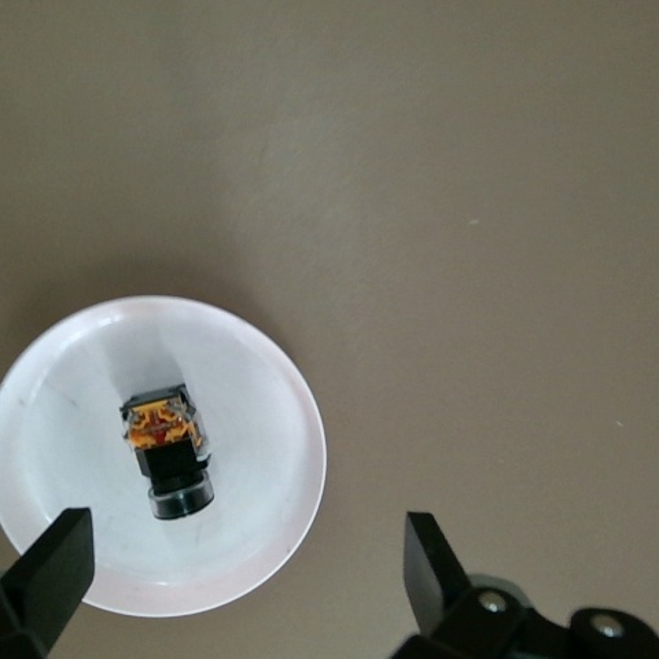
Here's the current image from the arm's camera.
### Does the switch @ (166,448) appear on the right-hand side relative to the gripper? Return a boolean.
False

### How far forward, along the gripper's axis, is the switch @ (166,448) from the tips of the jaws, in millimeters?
114

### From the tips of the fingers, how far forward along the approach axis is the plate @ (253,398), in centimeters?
14.0

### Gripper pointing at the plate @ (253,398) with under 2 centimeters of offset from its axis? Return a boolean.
True

